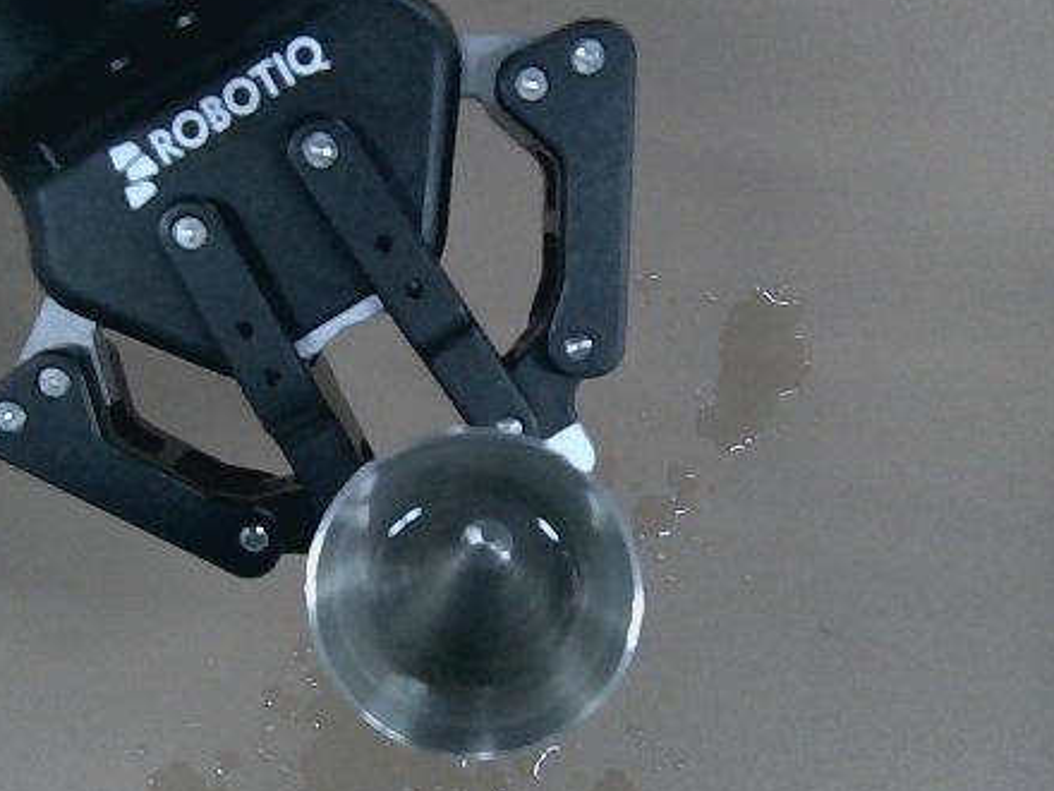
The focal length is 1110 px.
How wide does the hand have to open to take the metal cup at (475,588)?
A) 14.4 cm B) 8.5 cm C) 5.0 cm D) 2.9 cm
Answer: C
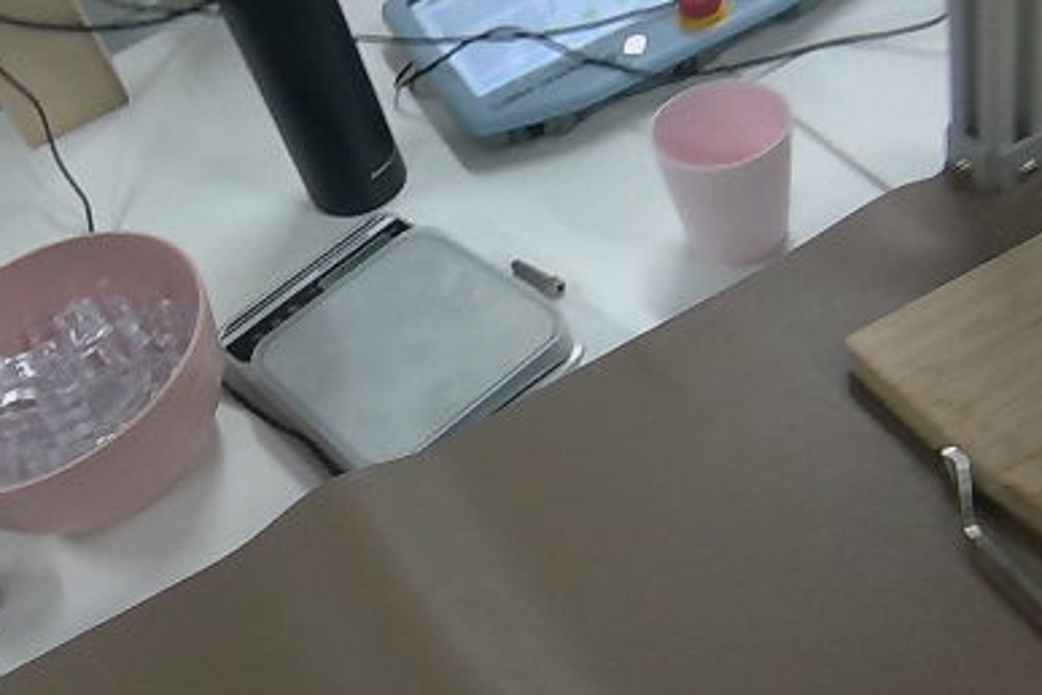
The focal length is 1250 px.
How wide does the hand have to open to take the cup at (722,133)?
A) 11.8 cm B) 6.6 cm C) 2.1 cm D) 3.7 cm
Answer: B
